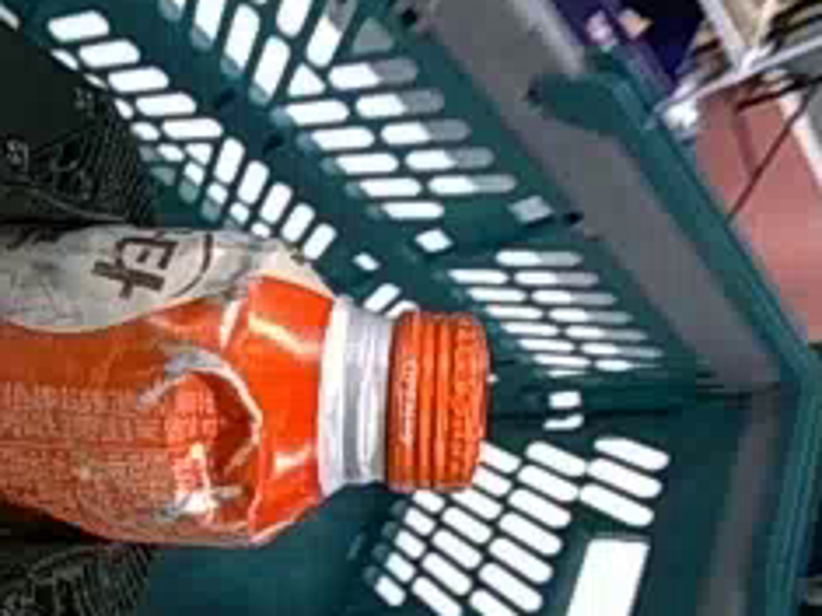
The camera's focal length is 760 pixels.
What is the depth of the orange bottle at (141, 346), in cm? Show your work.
Actual span ≈ 6.5 cm
Endpoints: (130, 539), (149, 228)
Apparent span = sqrt((149 - 130)^2 + (539 - 228)^2) = 312 px
Depth = focal length * actual span / apparent span = 760 * 6.5 / 312 = 15.8 cm
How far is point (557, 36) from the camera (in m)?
0.22
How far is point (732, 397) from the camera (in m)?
0.32
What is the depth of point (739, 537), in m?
0.29
